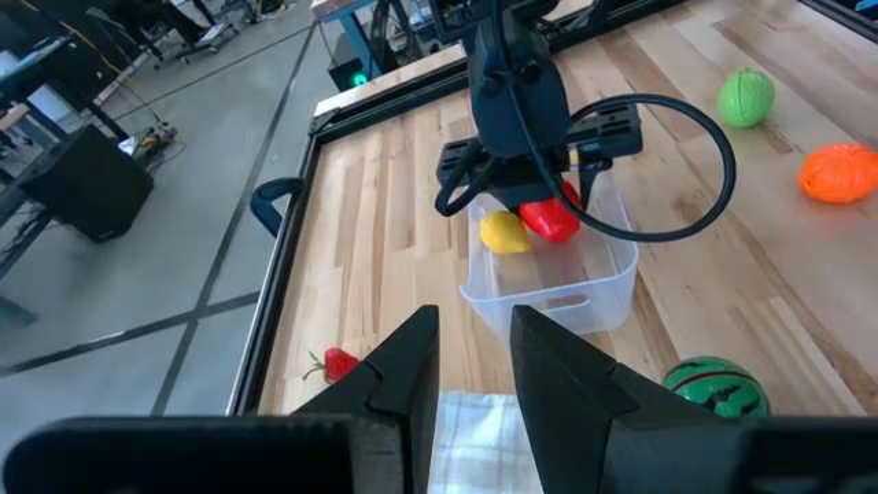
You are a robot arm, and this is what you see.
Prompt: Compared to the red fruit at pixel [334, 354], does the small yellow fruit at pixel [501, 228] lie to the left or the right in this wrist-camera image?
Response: right

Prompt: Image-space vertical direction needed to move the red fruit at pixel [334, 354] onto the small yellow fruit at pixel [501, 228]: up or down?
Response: up

